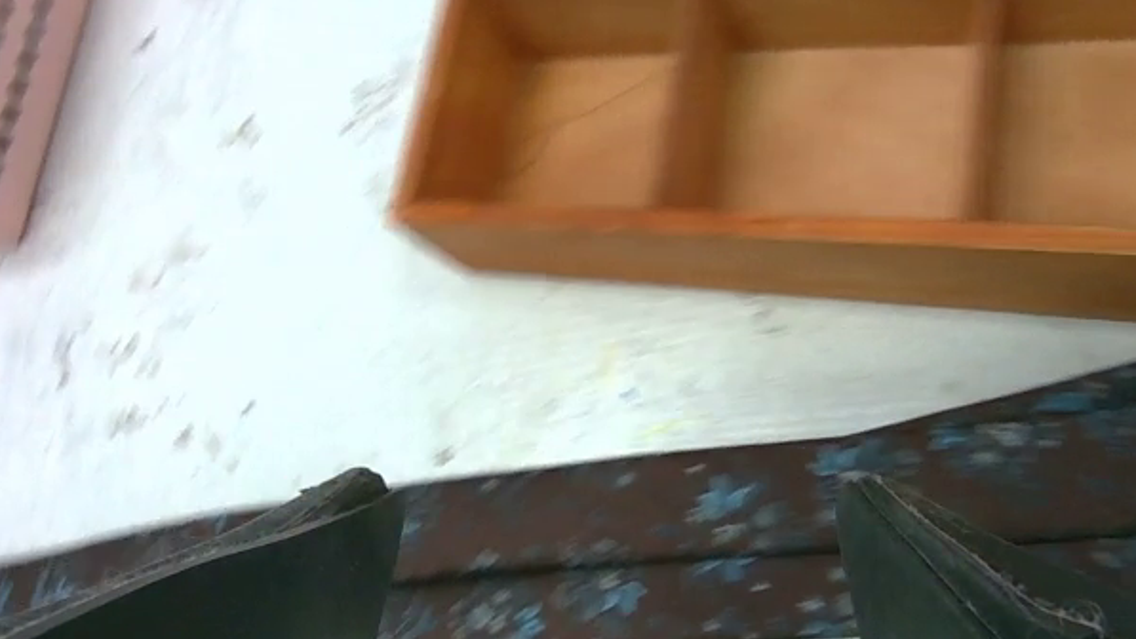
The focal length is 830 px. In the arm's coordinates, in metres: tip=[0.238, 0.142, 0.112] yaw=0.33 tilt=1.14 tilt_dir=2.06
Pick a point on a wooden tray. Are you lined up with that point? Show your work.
Wooden tray: at (1060, 122)
Where the gripper would land if it went straight down: (736, 528)
Error right in the picture ~ 0.102 m
Error up in the picture ~ 0.117 m
Picture right, in the arm's axes = (cos(yaw), sin(yaw)) = (cos(0.33), sin(0.33)) = (0.946, 0.324)
Picture up, in the arm's axes = (-sin(yaw), cos(yaw)) = (-0.324, 0.946)
Move = error right * picture right + error up * picture up = 0.102 * (0.946, 0.324) + 0.117 * (-0.324, 0.946) = (0.059, 0.144) m
New position = tip + move = (0.238, 0.142) + (0.059, 0.144) = (0.297, 0.286) m
Distance to move = sqrt(0.059**2 + 0.144**2) = 0.156 m
Lined up (within 0.02 m)? 0.156 >= 0.02, so no
